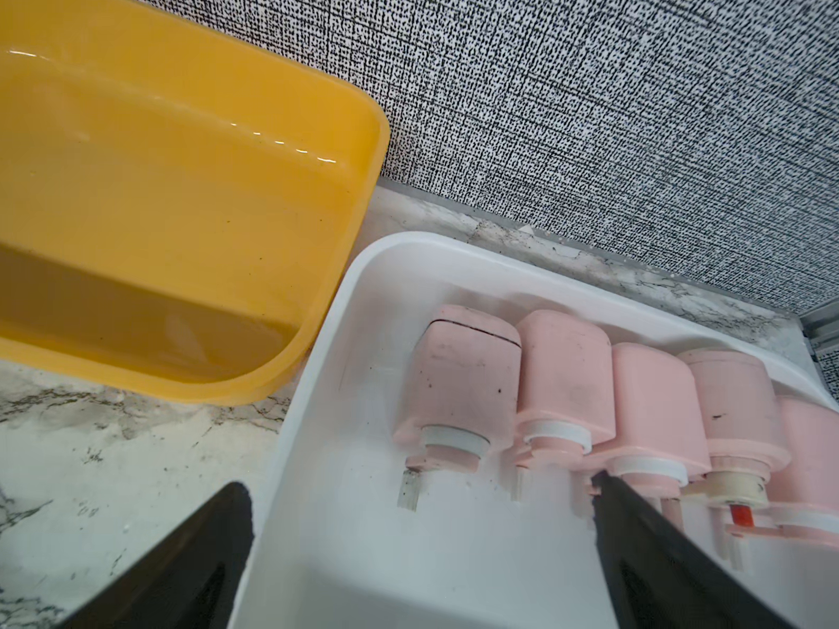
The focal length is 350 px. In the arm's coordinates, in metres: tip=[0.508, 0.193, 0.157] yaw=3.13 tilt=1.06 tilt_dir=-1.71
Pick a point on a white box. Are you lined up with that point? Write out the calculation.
White box: at (395, 254)
Spot straight below the gripper: (369, 529)
Offset right in the picture ≈ -0.005 m (as if seen from straight overhead; perspective puts the point's pixel right of the landing spot)
Offset up in the picture ≈ 0.139 m
Picture right, in the arm's axes = (cos(yaw), sin(yaw)) = (cos(3.13), sin(3.13)) = (-1.000, 0.012)
Picture up, in the arm's axes = (-sin(yaw), cos(yaw)) = (-0.012, -1.000)
Move = offset right × picture right + offset up × picture up = -0.005 × (-1.000, 0.012) + 0.139 × (-0.012, -1.000) = (0.003, -0.139) m
Target = tip + move = (0.508, 0.193) + (0.003, -0.139) = (0.511, 0.054) m
Distance to move = √(0.003² + (-0.139)²) = 0.139 m
Lined up (within 0.02 m)? 0.139 ≥ 0.02, so no
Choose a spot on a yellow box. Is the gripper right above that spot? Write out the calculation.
Yellow box: at (312, 215)
Spot straight below the gripper: (369, 529)
Offset right in the picture ≈ -0.072 m
Offset up in the picture ≈ 0.219 m
Picture right, in the arm's axes = (cos(yaw), sin(yaw)) = (cos(3.13), sin(3.13)) = (-1.000, 0.012)
Picture up, in the arm's axes = (-sin(yaw), cos(yaw)) = (-0.012, -1.000)
Move = offset right × picture right + offset up × picture up = -0.072 × (-1.000, 0.012) + 0.219 × (-0.012, -1.000) = (0.069, -0.220) m
Target = tip + move = (0.508, 0.193) + (0.069, -0.220) = (0.577, -0.027) m
Distance to move = √(0.069² + (-0.220)²) = 0.231 m
Lined up (within 0.02 m)? 0.231 ≥ 0.02, so no
